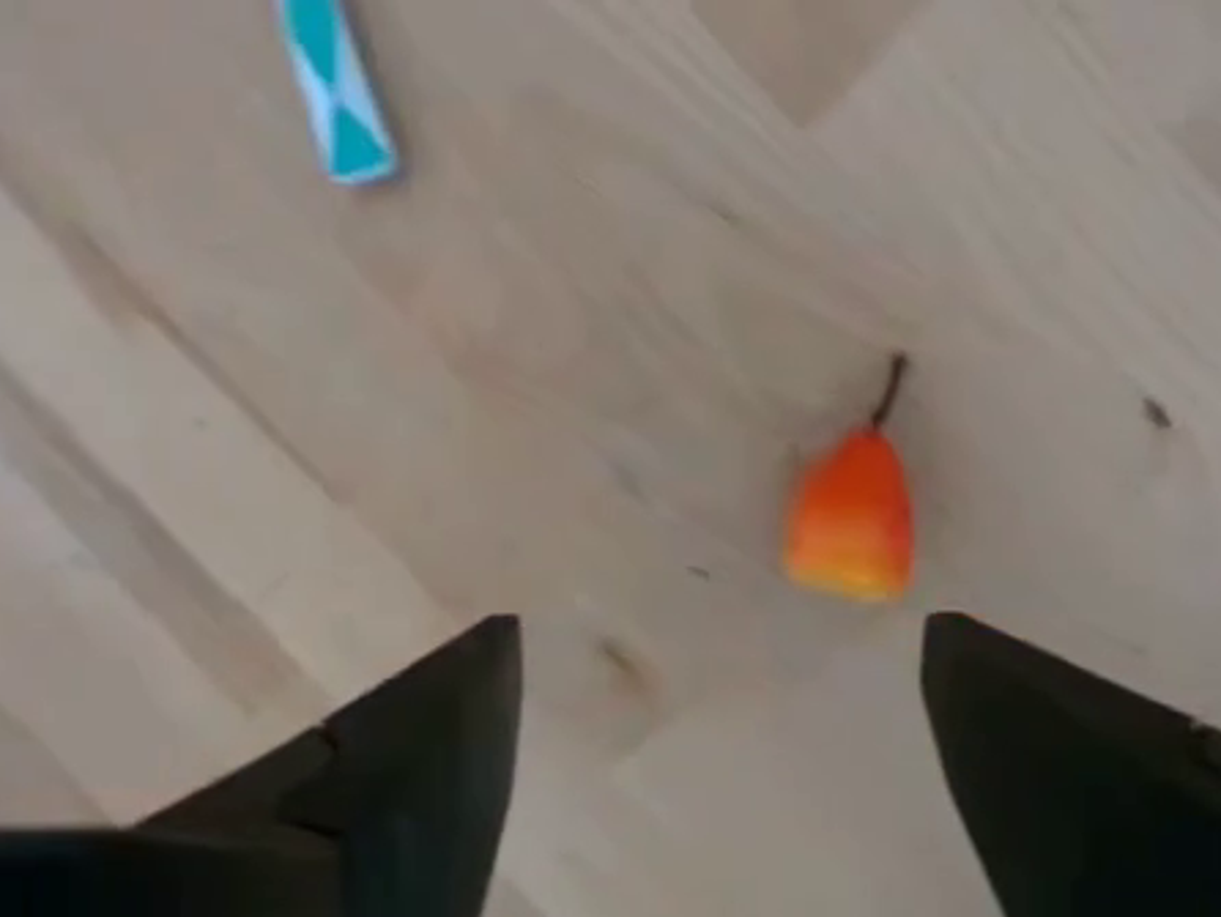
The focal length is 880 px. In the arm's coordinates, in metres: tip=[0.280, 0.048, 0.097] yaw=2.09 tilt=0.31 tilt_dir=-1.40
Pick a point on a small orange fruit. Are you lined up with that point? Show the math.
Small orange fruit: at (850, 521)
Where the gripper would land: (797, 487)
Offset right in the picture ≈ 0.012 m
Offset up in the picture ≈ -0.003 m
Picture right, in the arm's axes = (cos(yaw), sin(yaw)) = (cos(2.09), sin(2.09)) = (-0.496, 0.868)
Picture up, in the arm's axes = (-sin(yaw), cos(yaw)) = (-0.868, -0.496)
Move = offset right × picture right + offset up × picture up = 0.012 × (-0.496, 0.868) + (-0.003) × (-0.868, -0.496) = (-0.003, 0.012) m
Target = tip + move = (0.280, 0.048) + (-0.003, 0.012) = (0.277, 0.060) m
Length of the move = √((-0.003)² + 0.012²) = 0.012 m
Lined up (within 0.02 m)? 0.012 < 0.02, so yes
